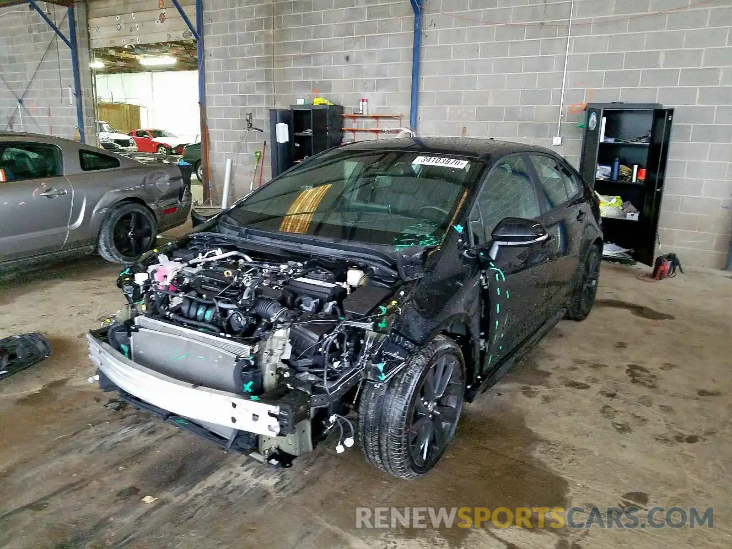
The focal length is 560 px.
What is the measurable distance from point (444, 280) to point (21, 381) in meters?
2.60

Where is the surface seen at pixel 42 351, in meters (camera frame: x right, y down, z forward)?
(-2.06, 0.49, 3.59)

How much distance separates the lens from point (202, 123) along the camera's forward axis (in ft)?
33.3

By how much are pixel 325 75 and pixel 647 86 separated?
14.9 feet

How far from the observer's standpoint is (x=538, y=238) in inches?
102

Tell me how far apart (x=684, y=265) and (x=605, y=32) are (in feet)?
9.44

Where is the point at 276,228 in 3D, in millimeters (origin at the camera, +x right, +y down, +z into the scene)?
(-466, -240, 2939)

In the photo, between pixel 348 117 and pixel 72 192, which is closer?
pixel 72 192

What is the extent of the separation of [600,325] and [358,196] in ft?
8.26

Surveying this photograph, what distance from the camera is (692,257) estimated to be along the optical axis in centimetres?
661

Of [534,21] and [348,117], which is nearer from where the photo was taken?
[534,21]

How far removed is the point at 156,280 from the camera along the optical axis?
9.00ft

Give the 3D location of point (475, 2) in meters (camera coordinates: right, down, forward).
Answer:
(1.41, -3.52, 7.29)

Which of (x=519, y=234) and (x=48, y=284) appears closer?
(x=519, y=234)

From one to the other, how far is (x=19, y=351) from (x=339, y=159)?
7.54 ft

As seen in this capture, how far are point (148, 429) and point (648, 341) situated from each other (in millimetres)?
3474

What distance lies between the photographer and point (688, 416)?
309 cm

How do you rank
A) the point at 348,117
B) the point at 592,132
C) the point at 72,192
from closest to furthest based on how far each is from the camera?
the point at 72,192 → the point at 592,132 → the point at 348,117

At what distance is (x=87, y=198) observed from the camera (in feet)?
17.5

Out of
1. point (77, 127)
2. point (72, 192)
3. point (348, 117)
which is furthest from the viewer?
point (77, 127)

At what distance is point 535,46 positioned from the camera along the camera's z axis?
22.9ft

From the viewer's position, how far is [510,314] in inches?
117

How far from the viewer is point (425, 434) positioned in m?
2.43
